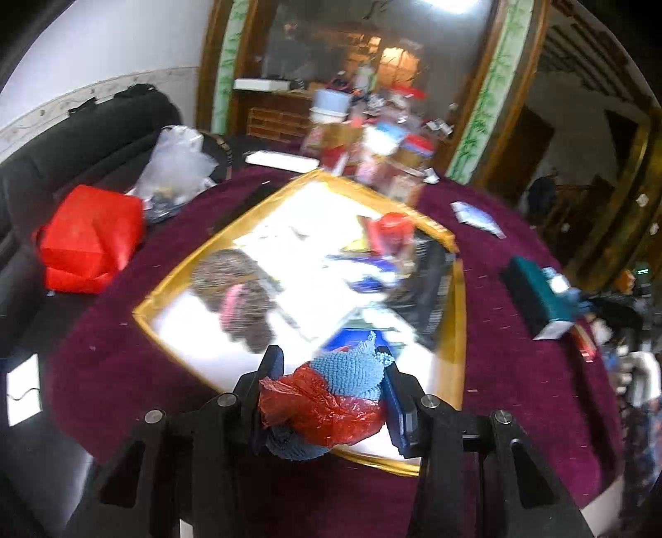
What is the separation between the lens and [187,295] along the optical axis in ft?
0.62

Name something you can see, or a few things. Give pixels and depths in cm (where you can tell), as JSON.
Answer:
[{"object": "red bag", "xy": [88, 241]}, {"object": "clear plastic bag", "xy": [178, 165]}, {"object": "gold-rimmed box", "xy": [458, 330], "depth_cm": 21.1}, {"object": "black sofa", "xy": [82, 137]}]

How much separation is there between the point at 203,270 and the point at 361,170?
1.291 feet

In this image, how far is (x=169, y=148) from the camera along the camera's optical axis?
0.63m

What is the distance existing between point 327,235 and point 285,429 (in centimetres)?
21.5

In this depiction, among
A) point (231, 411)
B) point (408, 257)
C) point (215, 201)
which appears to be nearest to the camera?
point (231, 411)

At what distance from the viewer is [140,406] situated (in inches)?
5.13

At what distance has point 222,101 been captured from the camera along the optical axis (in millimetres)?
1184

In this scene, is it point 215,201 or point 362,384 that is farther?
point 215,201

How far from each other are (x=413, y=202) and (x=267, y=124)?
45.01 inches

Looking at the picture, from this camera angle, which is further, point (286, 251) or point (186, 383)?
point (286, 251)

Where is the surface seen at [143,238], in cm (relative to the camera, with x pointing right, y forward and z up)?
(-58.0, 64.1, 14.9)

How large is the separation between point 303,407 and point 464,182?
165.4 cm

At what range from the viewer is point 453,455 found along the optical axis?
5.0 cm

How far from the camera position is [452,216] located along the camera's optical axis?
0.49m

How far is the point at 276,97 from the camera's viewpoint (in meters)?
1.05

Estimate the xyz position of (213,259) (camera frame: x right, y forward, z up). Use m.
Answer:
(-0.085, 0.177, 0.019)

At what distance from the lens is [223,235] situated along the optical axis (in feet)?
0.68
